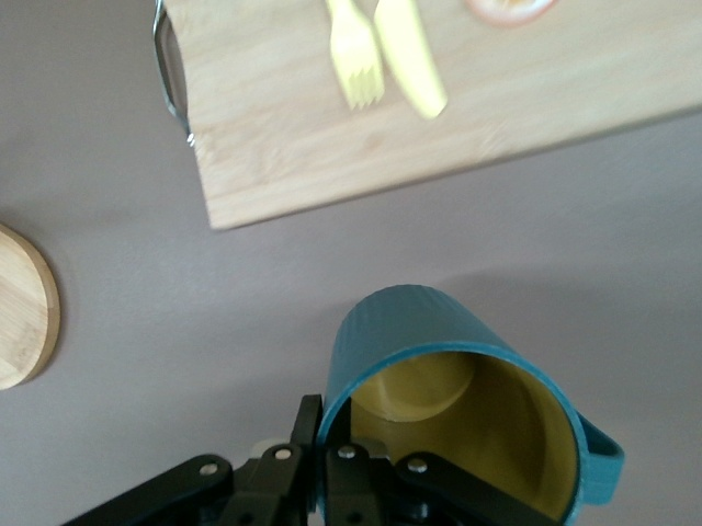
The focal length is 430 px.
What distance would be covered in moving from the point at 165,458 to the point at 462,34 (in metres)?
0.356

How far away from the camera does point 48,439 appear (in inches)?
13.50

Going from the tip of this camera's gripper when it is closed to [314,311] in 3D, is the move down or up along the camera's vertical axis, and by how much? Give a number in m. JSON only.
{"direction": "up", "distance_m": 0.028}

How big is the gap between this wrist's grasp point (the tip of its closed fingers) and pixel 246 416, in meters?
0.161

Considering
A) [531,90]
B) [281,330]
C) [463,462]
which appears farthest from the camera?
[281,330]

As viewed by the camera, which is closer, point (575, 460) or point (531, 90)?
point (575, 460)

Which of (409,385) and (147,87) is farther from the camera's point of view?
(147,87)

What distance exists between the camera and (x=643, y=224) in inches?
9.46

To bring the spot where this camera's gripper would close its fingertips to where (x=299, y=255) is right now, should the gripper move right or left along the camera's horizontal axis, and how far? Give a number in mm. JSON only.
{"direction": "left", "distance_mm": 25}

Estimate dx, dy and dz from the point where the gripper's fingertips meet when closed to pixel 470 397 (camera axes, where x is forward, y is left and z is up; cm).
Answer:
(4.0, -6.7, -0.4)

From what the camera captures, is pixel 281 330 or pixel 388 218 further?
pixel 281 330

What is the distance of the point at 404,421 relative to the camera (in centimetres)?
20.8

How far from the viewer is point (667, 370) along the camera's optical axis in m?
0.242

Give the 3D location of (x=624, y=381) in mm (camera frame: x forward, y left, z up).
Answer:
(247, -159, -69)

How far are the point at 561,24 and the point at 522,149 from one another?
6.9 centimetres

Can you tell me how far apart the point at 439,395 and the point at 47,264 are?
0.315 meters

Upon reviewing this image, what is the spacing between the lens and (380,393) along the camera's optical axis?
210 mm

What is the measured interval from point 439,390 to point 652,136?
18.4cm

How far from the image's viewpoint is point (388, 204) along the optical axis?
269mm

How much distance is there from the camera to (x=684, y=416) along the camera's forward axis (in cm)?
24.0

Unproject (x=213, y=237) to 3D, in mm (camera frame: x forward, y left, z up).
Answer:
(298, 99, 19)

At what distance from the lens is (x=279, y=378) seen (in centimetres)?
29.4

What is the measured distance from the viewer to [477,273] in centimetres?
26.0

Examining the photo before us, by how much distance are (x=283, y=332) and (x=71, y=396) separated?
0.191 meters

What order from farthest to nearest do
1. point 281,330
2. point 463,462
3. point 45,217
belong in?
1. point 45,217
2. point 281,330
3. point 463,462

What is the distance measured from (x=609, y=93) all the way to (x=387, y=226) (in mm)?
142

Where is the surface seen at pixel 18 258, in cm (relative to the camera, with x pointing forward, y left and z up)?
(32.3, 25.8, 0.5)
